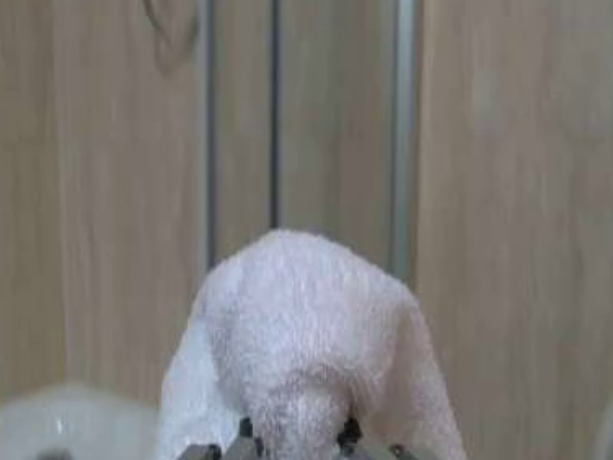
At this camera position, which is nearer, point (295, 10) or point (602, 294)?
point (602, 294)

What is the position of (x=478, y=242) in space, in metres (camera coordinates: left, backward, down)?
(-0.268, -0.850, 0.015)

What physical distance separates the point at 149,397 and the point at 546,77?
876 mm

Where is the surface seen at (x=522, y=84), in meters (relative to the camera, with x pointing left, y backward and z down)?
(-0.318, -0.813, -0.161)

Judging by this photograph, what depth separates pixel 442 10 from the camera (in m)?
0.855

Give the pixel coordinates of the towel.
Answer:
(299,351)

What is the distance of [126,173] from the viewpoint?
1142 millimetres

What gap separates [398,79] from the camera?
0.844m

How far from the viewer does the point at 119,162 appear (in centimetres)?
115.0

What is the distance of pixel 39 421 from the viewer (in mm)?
1094

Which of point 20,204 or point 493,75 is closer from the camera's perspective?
point 493,75

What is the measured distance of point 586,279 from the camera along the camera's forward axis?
0.788 meters

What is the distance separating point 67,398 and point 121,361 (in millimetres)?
161

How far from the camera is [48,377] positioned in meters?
1.206

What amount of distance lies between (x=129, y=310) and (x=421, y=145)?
675 mm

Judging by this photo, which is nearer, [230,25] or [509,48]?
[509,48]

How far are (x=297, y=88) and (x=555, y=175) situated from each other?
1.415 ft

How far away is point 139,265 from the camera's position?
1.129 m
